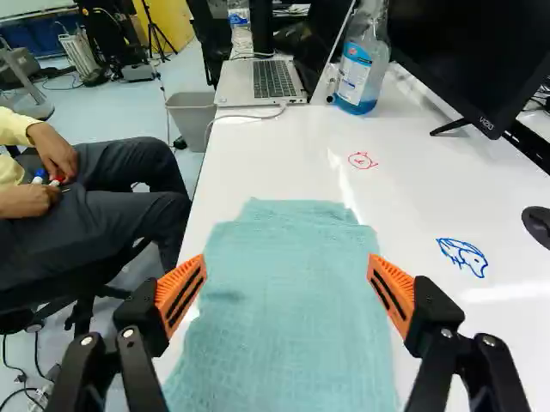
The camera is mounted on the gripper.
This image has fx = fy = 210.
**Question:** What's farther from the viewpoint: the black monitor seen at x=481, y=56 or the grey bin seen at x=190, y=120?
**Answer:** grey bin

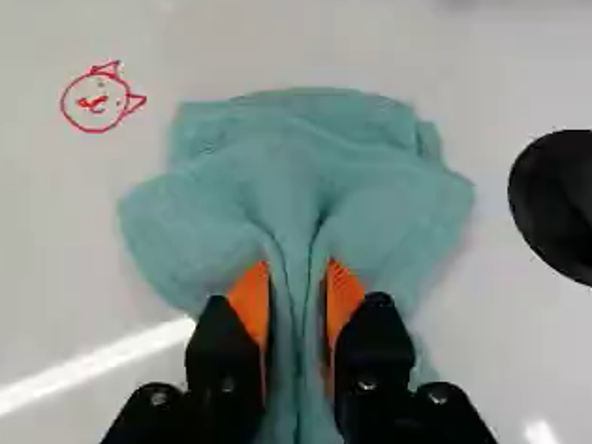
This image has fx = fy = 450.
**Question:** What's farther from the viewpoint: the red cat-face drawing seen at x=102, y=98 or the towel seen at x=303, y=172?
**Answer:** red cat-face drawing

